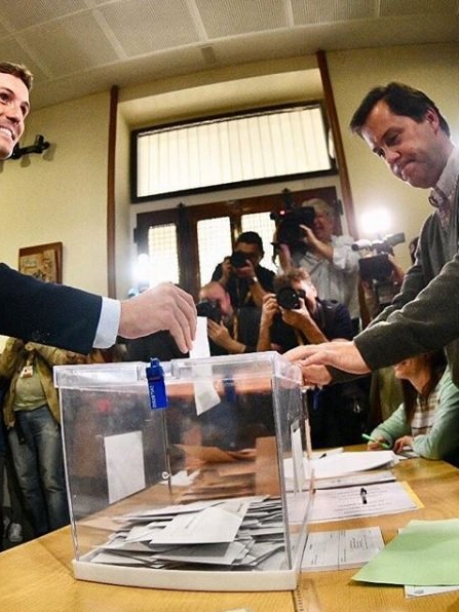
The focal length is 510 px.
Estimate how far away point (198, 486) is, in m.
0.605
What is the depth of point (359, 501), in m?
0.815
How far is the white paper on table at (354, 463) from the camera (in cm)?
121.8
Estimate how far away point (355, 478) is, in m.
1.054
